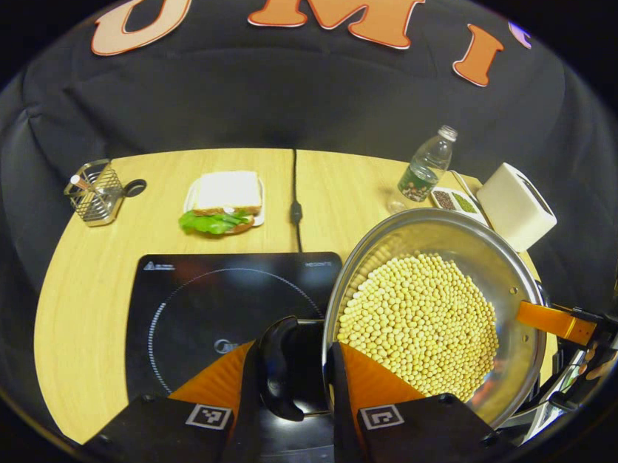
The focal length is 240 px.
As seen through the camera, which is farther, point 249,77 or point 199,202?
point 249,77

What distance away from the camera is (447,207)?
1.532ft

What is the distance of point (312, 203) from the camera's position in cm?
42.0

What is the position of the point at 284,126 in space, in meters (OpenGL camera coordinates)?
(-0.053, 0.285, -0.511)

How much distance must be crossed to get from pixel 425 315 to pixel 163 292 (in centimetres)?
27.3

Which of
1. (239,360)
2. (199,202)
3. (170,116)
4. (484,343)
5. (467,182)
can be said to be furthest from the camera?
(467,182)

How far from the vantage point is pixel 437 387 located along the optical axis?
0.465ft

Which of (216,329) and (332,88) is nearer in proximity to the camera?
(216,329)

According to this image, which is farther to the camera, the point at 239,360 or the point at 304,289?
the point at 304,289

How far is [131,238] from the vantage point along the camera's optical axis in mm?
308

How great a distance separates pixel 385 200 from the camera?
18.20 inches

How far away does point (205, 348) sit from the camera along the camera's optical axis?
0.629 ft

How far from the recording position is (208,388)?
0.237ft

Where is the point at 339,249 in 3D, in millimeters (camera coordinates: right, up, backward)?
(48, -31, -366)

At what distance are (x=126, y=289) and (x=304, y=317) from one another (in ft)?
0.843

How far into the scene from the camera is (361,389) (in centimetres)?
7.7

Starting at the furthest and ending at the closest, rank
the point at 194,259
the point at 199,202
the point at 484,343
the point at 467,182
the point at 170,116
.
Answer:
the point at 467,182, the point at 170,116, the point at 199,202, the point at 194,259, the point at 484,343

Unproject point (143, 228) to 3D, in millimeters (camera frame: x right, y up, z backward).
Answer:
(-275, 11, -325)

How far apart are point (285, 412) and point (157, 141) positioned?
68.3 centimetres

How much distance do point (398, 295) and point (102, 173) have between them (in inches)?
19.43

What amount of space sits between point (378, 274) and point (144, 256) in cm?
27.0

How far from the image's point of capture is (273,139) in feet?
1.773

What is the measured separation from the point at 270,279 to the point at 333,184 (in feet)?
0.938
